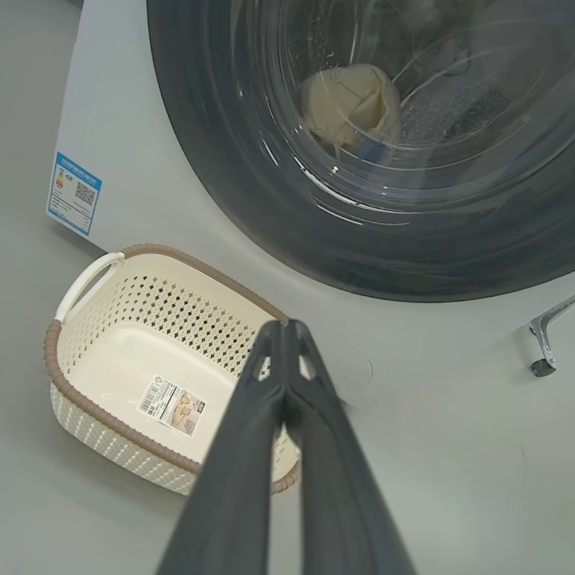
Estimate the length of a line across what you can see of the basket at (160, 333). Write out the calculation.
Real span ~ 23.6 cm
Endpoints: (95, 450), (200, 263)
Span in the image = sqrt((200 - 95)**2 + (450 - 263)**2) = 214 px
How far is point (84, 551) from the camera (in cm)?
38.5
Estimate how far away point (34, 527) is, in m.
0.377
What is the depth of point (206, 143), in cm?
40.1
